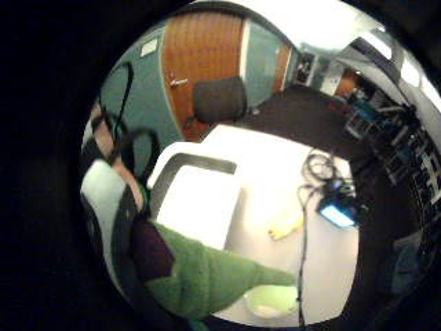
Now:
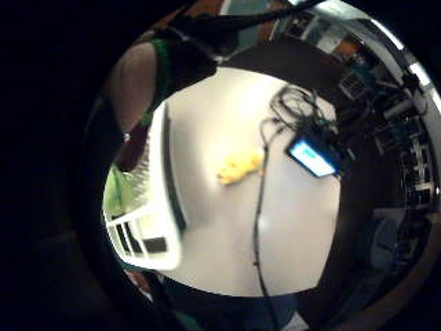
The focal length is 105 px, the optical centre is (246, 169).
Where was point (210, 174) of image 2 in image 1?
[261, 233]
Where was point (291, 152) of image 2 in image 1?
[321, 212]
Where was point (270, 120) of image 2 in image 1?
[304, 186]
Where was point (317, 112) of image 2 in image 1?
[336, 173]
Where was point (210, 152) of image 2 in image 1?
[260, 214]
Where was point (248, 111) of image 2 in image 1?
[287, 178]
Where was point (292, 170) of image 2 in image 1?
[323, 225]
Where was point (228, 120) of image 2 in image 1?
[272, 187]
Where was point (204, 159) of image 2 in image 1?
[256, 220]
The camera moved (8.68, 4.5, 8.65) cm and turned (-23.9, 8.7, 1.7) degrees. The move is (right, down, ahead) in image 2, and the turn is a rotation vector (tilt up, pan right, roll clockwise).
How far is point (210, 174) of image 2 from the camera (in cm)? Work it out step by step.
In image 1: (261, 233)
Lens distortion: too large to triangulate
Depth by eye ≈ 23.6 cm
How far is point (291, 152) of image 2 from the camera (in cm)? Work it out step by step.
In image 1: (321, 212)
Lens distortion: too large to triangulate
Depth by eye ≈ 24.4 cm
